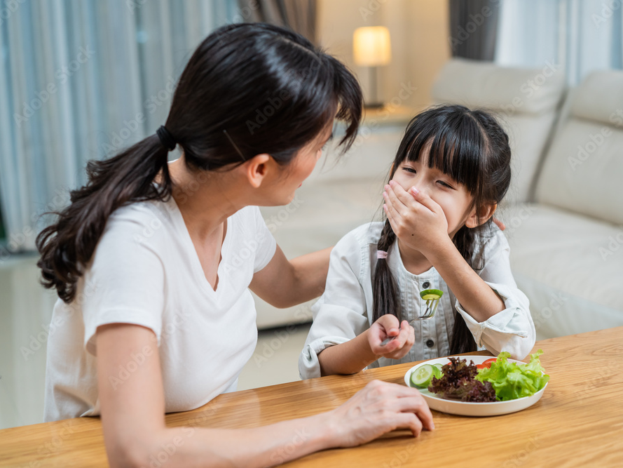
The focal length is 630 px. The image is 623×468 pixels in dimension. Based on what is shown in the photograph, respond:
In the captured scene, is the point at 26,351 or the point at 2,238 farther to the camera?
the point at 2,238

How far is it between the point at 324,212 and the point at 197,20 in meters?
2.15

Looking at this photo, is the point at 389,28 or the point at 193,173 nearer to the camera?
the point at 193,173

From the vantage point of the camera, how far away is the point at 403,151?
4.40 ft

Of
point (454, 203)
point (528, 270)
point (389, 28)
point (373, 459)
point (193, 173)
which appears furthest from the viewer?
point (389, 28)

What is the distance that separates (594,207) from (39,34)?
3.50 meters

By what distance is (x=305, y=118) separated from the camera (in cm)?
94

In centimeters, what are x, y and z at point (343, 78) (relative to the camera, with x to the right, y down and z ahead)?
(5, -25, 101)

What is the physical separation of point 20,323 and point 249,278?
8.04ft

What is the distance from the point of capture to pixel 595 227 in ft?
9.18

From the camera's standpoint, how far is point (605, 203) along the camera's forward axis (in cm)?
284

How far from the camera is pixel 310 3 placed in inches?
187

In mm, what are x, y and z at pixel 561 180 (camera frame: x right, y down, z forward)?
(1252, -267, 3134)

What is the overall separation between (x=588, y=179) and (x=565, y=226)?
0.30m

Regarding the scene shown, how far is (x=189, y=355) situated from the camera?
3.35 feet

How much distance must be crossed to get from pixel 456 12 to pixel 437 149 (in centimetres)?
375

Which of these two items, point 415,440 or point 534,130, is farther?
point 534,130

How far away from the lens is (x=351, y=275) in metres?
1.36

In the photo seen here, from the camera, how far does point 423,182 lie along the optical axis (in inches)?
50.4

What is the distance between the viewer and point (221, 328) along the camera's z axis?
3.53ft

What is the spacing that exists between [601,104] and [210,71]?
265cm

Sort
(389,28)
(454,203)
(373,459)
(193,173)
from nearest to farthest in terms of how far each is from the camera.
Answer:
(373,459), (193,173), (454,203), (389,28)

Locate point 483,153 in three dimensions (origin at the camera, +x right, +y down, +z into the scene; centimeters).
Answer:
(36, -17, 130)
